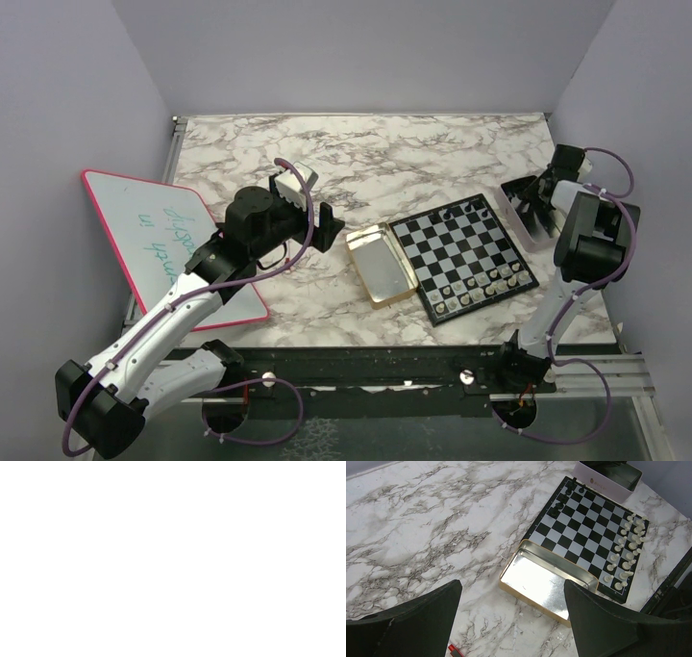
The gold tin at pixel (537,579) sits 266 mm from the gripper's fingertips.
